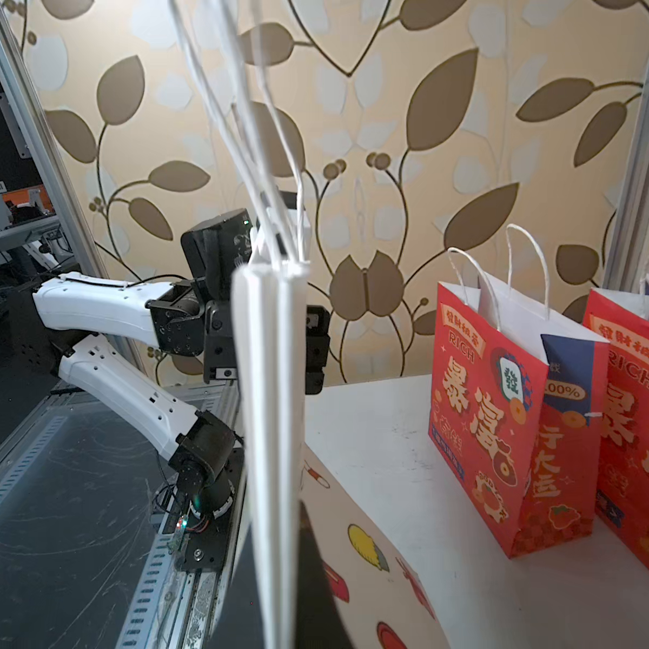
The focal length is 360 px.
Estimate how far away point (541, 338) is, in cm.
37.1
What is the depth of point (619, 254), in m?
0.663
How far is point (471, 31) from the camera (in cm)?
56.0
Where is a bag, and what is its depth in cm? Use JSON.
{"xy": [517, 395], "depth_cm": 38.1}
